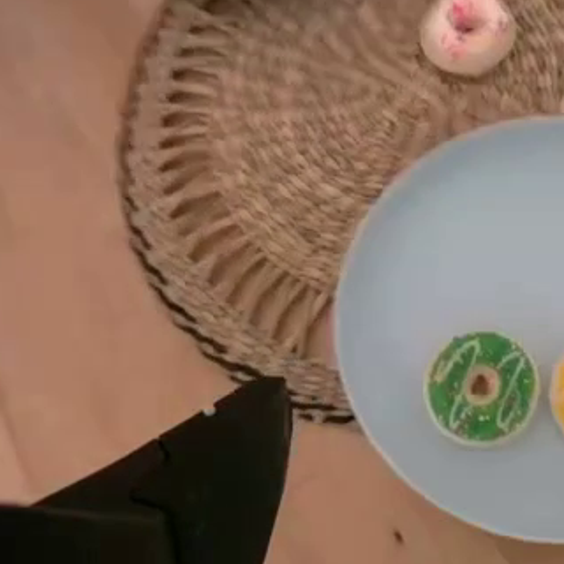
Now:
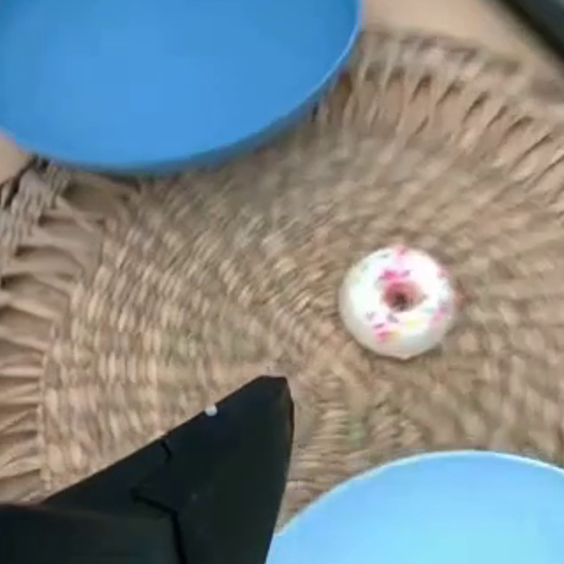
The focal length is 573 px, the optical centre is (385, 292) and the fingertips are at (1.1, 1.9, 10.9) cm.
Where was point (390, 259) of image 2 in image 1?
out of view
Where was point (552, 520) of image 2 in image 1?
out of view
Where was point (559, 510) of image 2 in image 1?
out of view
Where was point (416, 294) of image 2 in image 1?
[479, 18]
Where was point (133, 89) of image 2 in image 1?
out of view
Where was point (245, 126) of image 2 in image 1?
out of view
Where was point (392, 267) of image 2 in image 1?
[459, 2]
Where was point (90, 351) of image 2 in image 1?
[240, 110]
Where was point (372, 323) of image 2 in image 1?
[445, 45]
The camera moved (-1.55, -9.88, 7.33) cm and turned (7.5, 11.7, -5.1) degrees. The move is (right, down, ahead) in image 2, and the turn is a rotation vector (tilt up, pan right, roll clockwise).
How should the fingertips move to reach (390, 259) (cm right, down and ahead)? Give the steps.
Same point in image 1: out of view, so can't triangulate
Estimated depth ~ 24.8 cm
Right of the camera = (x - centre x) * depth / focal length = (390 - 385) * 24.8 / 573 = 0.2 cm
Down from the camera = (y - centre y) * depth / focal length = (259 - 292) * 24.8 / 573 = -1.4 cm
Offset = (right, down, depth) - fingertips = (0.2, -1.4, 24.8) - (1.1, 1.9, 10.9) = (-0.9, -3.3, 13.9) cm
If I closed now, would that point be between the fingertips? no
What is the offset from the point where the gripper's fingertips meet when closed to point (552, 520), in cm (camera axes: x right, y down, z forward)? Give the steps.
Same point in image 1: out of view, so can't triangulate
Estimated depth ~ 20.9 cm
Right of the camera = (x - centre x) * depth / focal length = (552 - 385) * 20.9 / 573 = 6.1 cm
Down from the camera = (y - centre y) * depth / focal length = (520 - 292) * 20.9 / 573 = 8.3 cm
Offset = (right, down, depth) - fingertips = (6.1, 8.3, 20.9) - (1.1, 1.9, 10.9) = (5.0, 6.4, 10.0) cm
If I closed now, would that point be between the fingertips? no
